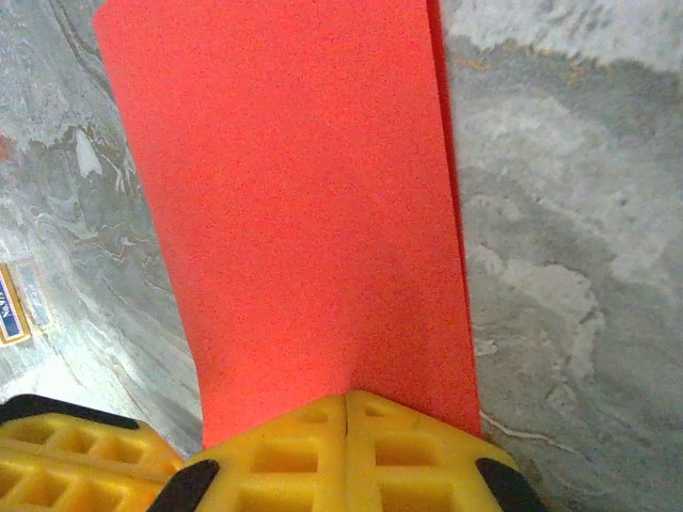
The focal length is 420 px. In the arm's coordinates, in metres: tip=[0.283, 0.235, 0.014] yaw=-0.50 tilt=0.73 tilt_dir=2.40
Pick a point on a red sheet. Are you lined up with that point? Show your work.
Red sheet: at (285, 123)
Going straight down, the gripper lands at: (353, 409)
Offset right in the picture ≈ -0.014 m
Offset up in the picture ≈ 0.063 m
Picture right, in the arm's axes = (cos(yaw), sin(yaw)) = (cos(-0.50), sin(-0.50)) = (0.878, -0.479)
Picture up, in the arm's axes = (-sin(yaw), cos(yaw)) = (0.479, 0.878)
Move = offset right × picture right + offset up × picture up = -0.014 × (0.878, -0.479) + 0.063 × (0.479, 0.878) = (0.018, 0.062) m
Target = tip + move = (0.283, 0.235) + (0.018, 0.062) = (0.301, 0.297) m
Distance to move = √(0.018² + 0.062²) = 0.065 m
Lined up (within 0.02 m)? 0.065 ≥ 0.02, so no
